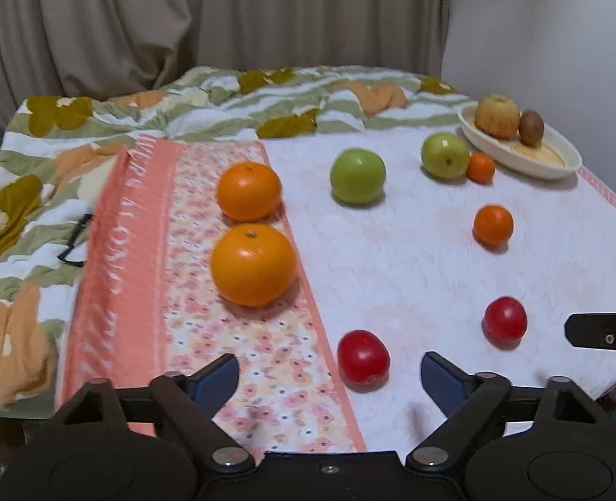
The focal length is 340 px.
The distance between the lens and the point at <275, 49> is 131 cm.
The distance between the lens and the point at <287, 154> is 39 cm.
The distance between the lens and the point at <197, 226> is 30 cm.
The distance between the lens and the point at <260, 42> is 128 cm.
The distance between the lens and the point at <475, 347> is 21 cm.
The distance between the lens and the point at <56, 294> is 47 cm.
